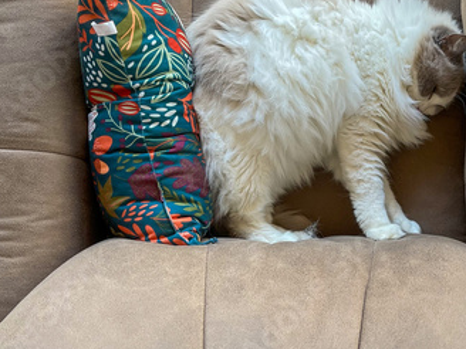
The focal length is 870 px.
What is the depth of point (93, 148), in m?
1.149
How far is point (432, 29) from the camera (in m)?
1.218
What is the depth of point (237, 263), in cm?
107.6
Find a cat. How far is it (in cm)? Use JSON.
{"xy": [316, 94], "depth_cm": 117.9}
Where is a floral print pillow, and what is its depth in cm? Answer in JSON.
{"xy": [141, 109], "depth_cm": 113.6}
